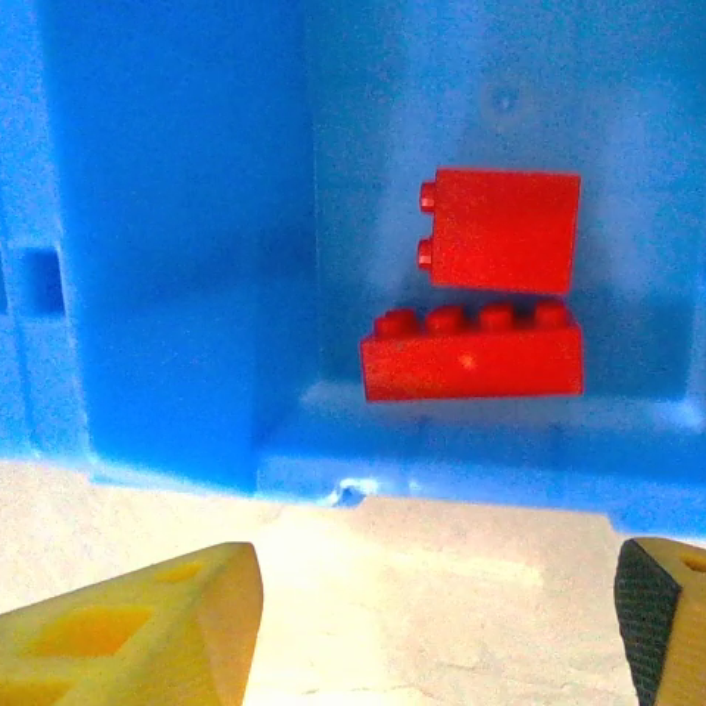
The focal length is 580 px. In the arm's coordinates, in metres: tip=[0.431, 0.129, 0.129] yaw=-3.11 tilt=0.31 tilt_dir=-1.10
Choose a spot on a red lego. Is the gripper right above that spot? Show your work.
Red lego: at (503, 224)
Going straight down, the gripper lands at: (471, 438)
Gap right in the picture: about 0.009 m
Gap up in the picture: about 0.058 m
Picture right, in the arm's axes = (cos(yaw), sin(yaw)) = (cos(-3.11), sin(-3.11)) = (-1.000, -0.032)
Picture up, in the arm's axes = (-sin(yaw), cos(yaw)) = (0.032, -1.000)
Move = gap right * picture right + gap up * picture up = 0.009 * (-1.000, -0.032) + 0.058 * (0.032, -1.000) = (-0.007, -0.058) m
New position = tip + move = (0.431, 0.129) + (-0.007, -0.058) = (0.424, 0.071) m
Distance to move = sqrt((-0.007)^2 + (-0.058)^2) = 0.058 m
Lined up (within 0.02 m)? 0.058 >= 0.02, so no
